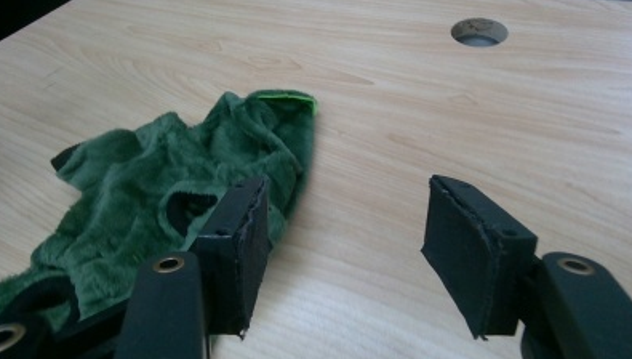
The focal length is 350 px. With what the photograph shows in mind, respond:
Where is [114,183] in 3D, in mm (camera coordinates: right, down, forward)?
(-130, 3, 223)

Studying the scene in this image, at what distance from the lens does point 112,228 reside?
20.8 cm

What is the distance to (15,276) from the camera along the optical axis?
0.22 m

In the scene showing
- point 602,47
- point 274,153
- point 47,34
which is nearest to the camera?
point 274,153

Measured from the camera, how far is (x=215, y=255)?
72mm

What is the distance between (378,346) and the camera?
0.17 metres

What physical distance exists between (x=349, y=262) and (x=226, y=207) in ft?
0.42

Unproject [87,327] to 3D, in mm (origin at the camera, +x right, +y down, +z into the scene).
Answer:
(-41, 26, 61)

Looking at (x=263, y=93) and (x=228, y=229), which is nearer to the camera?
(x=228, y=229)

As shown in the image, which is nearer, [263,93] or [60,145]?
[263,93]

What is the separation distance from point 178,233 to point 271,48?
0.22 m

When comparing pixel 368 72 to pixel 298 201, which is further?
pixel 368 72

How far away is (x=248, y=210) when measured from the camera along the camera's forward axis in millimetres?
84

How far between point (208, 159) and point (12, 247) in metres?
0.15

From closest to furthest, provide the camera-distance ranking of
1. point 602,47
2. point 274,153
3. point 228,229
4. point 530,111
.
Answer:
point 228,229 < point 274,153 < point 530,111 < point 602,47

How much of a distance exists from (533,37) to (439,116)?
0.13 meters

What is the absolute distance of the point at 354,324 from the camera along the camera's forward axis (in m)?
0.18

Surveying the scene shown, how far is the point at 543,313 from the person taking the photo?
0.06 metres

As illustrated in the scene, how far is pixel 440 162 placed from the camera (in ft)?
0.77

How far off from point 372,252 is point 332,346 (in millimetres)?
56

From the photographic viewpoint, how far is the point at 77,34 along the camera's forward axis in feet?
1.42

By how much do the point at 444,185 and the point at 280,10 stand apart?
0.37 m

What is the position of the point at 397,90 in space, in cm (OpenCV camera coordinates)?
(6.7, -7.3, 28.6)
